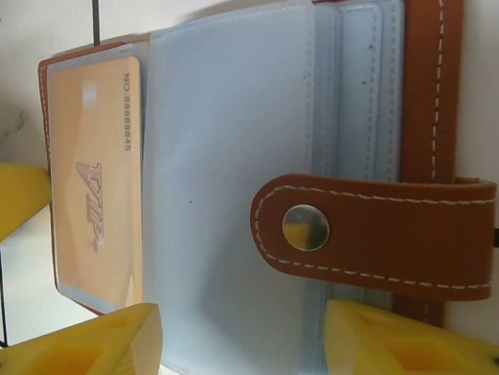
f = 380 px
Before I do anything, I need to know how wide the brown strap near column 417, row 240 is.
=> 2.1 centimetres
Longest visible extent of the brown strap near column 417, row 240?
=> 4.5 centimetres
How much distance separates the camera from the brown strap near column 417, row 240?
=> 6.9 centimetres
